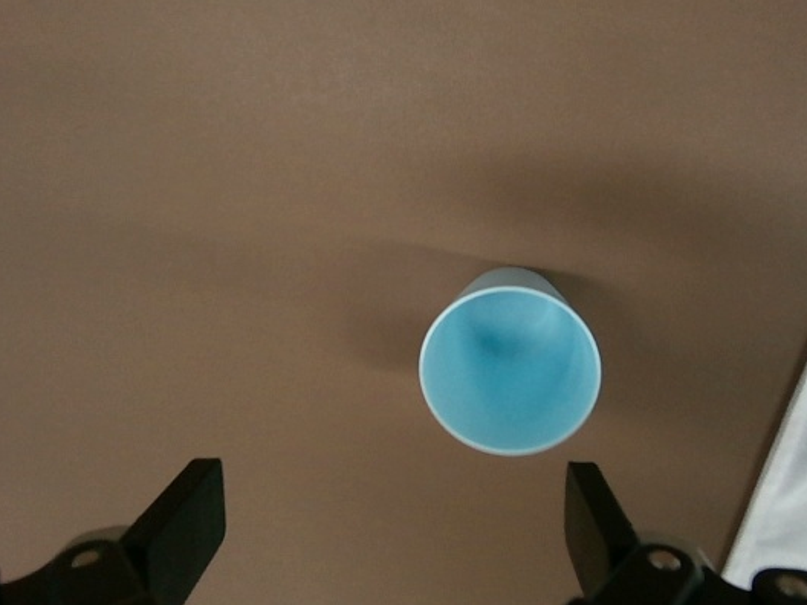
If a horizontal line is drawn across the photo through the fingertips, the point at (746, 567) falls below it.
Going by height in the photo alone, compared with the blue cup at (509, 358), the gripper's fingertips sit lower.
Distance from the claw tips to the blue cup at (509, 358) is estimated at 0.17 m.
